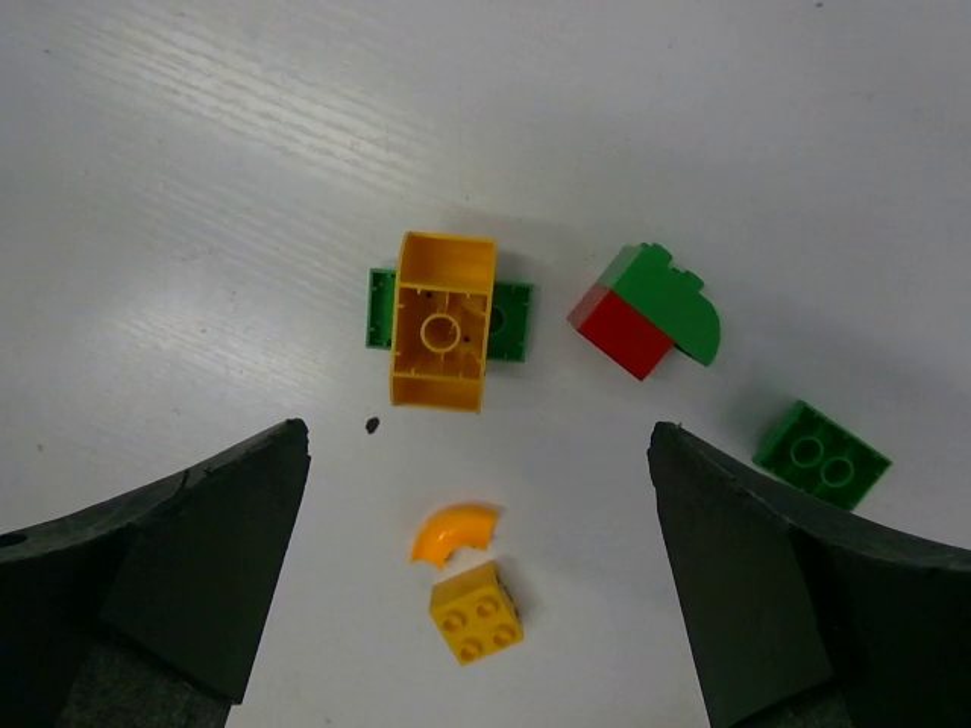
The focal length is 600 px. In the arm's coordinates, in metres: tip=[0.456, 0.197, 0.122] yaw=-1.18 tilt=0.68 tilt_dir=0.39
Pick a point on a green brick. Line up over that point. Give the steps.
Green brick: pixel (810, 454)
Spot straight below the gripper: (482, 383)
Gap right in the picture ≈ 0.133 m
Gap up in the picture ≈ -0.036 m
Picture right, in the arm's axes = (cos(yaw), sin(yaw)) = (cos(-1.18), sin(-1.18)) = (0.381, -0.925)
Picture up, in the arm's axes = (-sin(yaw), cos(yaw)) = (0.925, 0.381)
Move = gap right × picture right + gap up × picture up = 0.133 × (0.381, -0.925) + (-0.036) × (0.925, 0.381) = (0.017, -0.137) m
Target = tip + move = (0.456, 0.197) + (0.017, -0.137) = (0.473, 0.060) m
Distance to move = √(0.017² + (-0.137)²) = 0.138 m
Lined up before the move (within 0.02 m)? 0.138 ≥ 0.02, so no
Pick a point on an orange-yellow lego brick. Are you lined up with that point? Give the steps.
Orange-yellow lego brick: pixel (474, 610)
Spot straight below the gripper: (482, 383)
Gap right in the picture ≈ -0.005 m
Gap up in the picture ≈ -0.107 m
Picture right, in the arm's axes = (cos(yaw), sin(yaw)) = (cos(-1.18), sin(-1.18)) = (0.381, -0.925)
Picture up, in the arm's axes = (-sin(yaw), cos(yaw)) = (0.925, 0.381)
Move = gap right × picture right + gap up × picture up = -0.005 × (0.381, -0.925) + (-0.107) × (0.925, 0.381) = (-0.101, -0.036) m
Target = tip + move = (0.456, 0.197) + (-0.101, -0.036) = (0.355, 0.161) m
Distance to move = √((-0.101)² + (-0.036)²) = 0.107 m
Lined up (within 0.02 m)? 0.107 ≥ 0.02, so no
